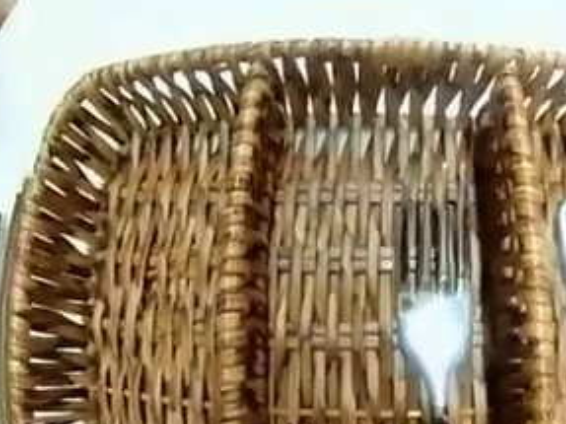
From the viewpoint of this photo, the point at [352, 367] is 13.2 cm away.
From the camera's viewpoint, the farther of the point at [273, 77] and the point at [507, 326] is the point at [273, 77].
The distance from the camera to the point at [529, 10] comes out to 17.5 cm.
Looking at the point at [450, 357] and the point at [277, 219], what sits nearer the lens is the point at [450, 357].
